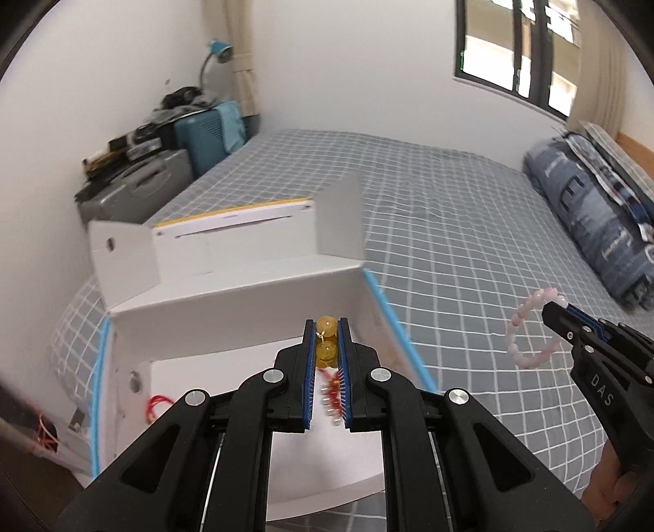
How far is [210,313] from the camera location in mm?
278

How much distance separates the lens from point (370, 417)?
0.07 meters

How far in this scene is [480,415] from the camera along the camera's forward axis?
5.3 cm

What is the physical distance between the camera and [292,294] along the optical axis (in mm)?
298

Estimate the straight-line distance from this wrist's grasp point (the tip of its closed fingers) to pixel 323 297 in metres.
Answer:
0.19

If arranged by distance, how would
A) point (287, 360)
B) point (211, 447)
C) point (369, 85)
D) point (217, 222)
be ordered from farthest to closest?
point (369, 85) → point (217, 222) → point (287, 360) → point (211, 447)

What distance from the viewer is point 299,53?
87.4 centimetres

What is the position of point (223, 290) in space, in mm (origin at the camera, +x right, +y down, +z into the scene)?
(-113, 24, 263)

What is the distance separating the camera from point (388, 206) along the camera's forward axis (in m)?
0.70

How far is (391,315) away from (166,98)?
1189 millimetres

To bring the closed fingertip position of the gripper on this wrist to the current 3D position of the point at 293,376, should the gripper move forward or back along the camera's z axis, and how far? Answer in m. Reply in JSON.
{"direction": "back", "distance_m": 0.048}

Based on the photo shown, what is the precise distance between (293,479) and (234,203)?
69.0cm

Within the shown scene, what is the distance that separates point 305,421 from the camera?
6.4cm

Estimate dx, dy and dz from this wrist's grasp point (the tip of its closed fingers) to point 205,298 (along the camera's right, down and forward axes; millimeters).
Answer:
(-135, -1, 131)

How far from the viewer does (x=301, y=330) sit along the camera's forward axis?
0.35 metres

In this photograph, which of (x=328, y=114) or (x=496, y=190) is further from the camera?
(x=328, y=114)

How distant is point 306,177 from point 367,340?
0.66 m

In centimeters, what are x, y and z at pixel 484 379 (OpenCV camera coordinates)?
(24.0, 16.8, 29.7)

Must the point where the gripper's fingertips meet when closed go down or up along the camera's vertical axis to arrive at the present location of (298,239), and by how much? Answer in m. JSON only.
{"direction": "up", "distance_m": 0.095}

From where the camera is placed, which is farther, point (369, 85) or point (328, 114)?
point (328, 114)

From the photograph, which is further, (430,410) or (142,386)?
(142,386)

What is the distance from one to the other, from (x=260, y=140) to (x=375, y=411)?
1231 mm

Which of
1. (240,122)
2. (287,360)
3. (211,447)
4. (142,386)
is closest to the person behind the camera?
(211,447)

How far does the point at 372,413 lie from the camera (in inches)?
2.60

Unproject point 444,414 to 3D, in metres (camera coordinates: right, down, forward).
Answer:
(0.036, 0.044, 0.061)

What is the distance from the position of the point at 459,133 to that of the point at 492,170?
9.42 inches

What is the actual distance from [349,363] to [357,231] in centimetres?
24.3
